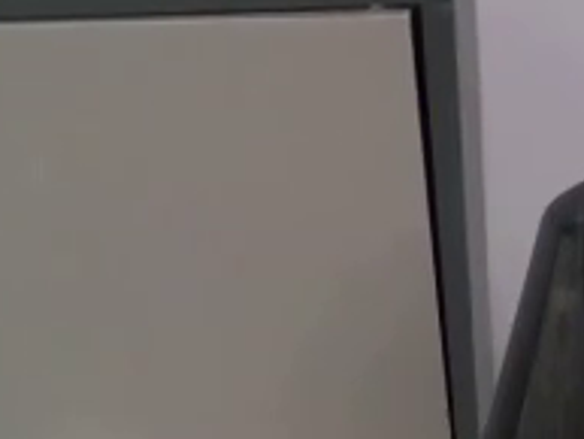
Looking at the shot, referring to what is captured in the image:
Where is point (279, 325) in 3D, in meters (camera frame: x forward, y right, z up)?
(0.327, -0.003, -0.034)

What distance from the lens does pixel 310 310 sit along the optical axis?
32.0 centimetres

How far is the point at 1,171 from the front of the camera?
30.2 centimetres

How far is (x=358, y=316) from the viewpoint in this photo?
0.318 meters

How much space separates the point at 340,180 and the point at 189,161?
4.1 cm

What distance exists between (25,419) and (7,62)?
149mm

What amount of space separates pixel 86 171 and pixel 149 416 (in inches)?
4.28

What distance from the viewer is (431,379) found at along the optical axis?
1.100ft

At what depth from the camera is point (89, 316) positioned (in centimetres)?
33.7

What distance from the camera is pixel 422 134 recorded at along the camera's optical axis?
0.894 feet

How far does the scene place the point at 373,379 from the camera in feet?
1.112

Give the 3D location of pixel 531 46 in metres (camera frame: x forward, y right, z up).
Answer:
(0.488, 0.119, 0.086)

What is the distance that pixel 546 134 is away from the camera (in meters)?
0.519

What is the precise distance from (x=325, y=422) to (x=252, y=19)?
0.520ft

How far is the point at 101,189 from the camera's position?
0.300 meters

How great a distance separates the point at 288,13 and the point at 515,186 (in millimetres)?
316

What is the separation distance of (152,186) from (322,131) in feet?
0.173

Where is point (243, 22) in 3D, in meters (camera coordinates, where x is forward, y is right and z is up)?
(0.259, -0.011, 0.049)
